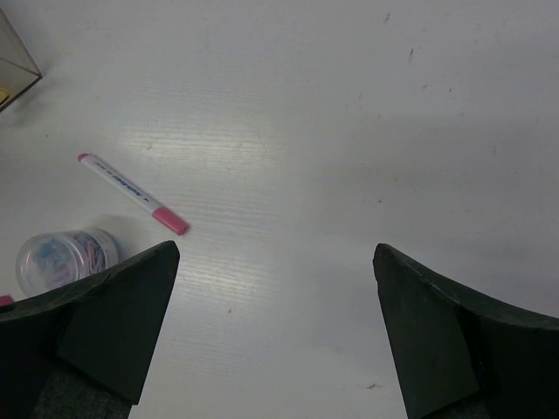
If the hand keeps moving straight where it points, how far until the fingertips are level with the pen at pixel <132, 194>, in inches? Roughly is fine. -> 5 inches.
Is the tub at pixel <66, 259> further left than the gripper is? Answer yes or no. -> Yes.
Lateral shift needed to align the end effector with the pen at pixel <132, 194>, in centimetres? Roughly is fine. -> Left: 14 centimetres.
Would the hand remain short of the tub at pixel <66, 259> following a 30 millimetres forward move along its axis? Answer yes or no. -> Yes.
